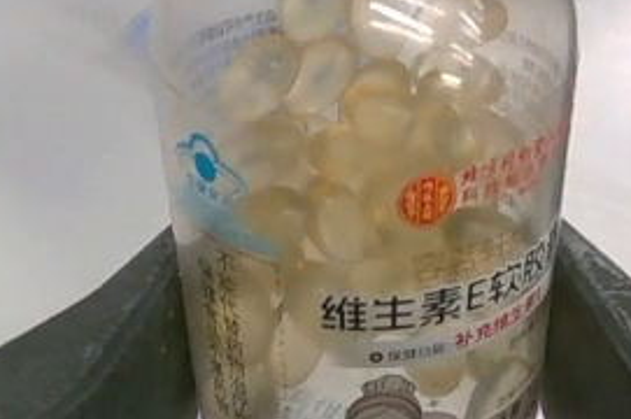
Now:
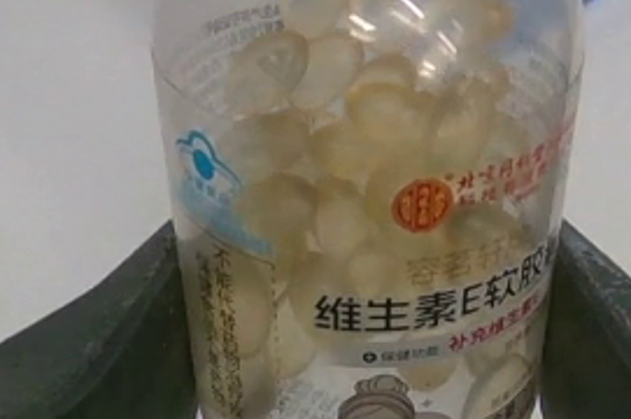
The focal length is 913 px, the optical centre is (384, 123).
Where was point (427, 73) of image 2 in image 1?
moved
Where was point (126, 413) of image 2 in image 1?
on the gripper
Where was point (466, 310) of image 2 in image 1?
moved
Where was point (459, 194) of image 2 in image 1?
moved
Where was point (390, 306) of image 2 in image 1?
moved
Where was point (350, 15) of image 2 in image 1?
moved
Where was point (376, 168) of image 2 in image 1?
moved
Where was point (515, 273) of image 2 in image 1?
moved
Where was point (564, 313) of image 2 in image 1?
on the gripper
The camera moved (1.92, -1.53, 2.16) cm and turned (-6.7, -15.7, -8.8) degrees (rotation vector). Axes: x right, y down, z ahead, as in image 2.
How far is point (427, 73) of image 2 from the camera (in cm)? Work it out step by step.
Same point in image 1: it moved, so can't triangulate
Depth ≈ 9.0 cm
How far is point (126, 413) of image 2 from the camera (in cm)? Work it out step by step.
Same point in image 1: it moves with the camera, so can't triangulate
Depth ≈ 9.5 cm
